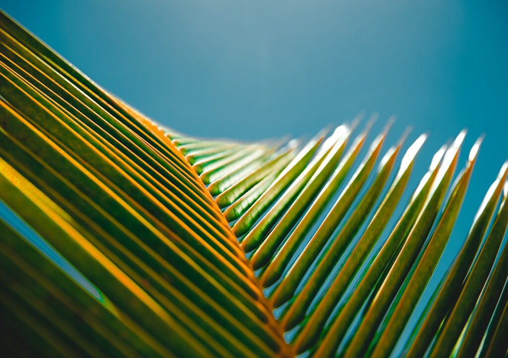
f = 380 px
**depth of the green leaflet near [357, 252]
Roughly is fine.**
Around 59 cm.

